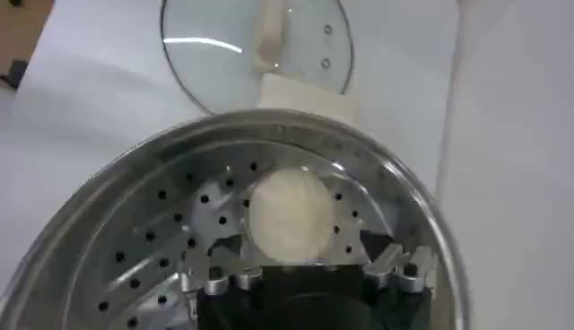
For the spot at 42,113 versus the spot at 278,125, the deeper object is the spot at 42,113.
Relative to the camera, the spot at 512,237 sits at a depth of 14 inches.
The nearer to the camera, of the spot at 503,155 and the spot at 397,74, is the spot at 503,155.
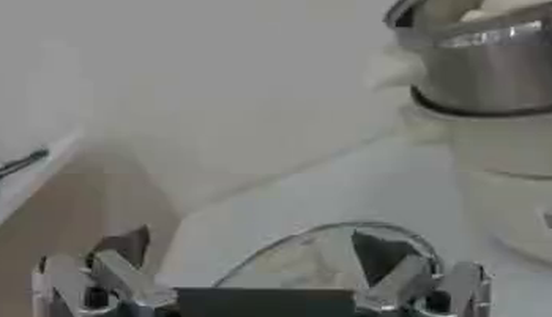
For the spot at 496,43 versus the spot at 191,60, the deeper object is the spot at 191,60.
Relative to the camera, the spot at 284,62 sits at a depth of 30 inches.
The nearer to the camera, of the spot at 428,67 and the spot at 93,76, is the spot at 428,67.
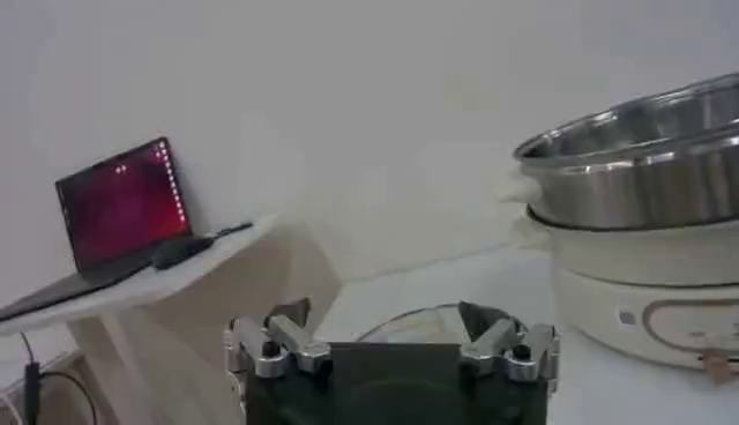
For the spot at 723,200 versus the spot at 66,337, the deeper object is the spot at 66,337.
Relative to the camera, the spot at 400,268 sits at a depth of 33 inches.
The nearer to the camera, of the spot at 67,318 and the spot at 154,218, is the spot at 67,318.
